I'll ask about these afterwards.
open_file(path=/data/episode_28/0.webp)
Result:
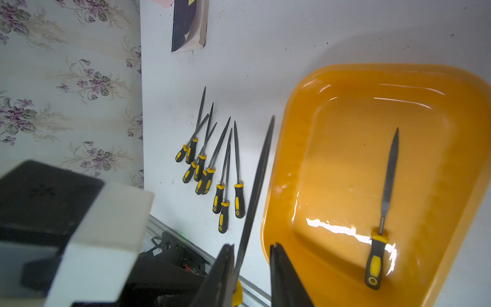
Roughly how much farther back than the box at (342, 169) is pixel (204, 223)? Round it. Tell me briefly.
Estimated 20 cm.
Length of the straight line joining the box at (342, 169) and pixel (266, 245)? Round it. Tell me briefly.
14 cm or so.
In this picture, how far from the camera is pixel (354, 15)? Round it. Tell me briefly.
Somewhere near 22 cm.
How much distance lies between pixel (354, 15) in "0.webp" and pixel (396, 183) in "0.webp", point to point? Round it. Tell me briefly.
That's roughly 20 cm.
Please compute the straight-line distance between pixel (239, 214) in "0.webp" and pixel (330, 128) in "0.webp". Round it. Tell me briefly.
Roughly 22 cm in a straight line.
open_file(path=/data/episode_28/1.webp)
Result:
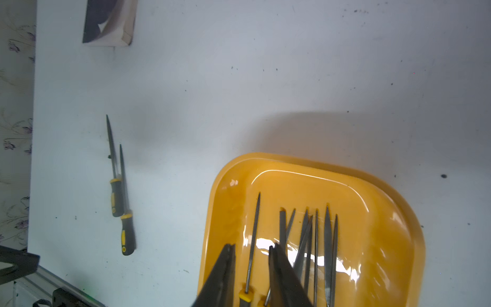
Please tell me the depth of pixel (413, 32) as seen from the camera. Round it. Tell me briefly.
It's roughly 17 cm from the lens.
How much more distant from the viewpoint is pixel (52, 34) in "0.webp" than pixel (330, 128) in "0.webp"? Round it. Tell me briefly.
It's 27 cm deeper.
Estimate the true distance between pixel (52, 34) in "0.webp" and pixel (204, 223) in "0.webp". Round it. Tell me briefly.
roughly 65 cm
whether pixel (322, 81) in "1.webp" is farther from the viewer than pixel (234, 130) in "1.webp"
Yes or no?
No.
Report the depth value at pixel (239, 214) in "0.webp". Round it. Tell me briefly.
I'd estimate 34 cm.
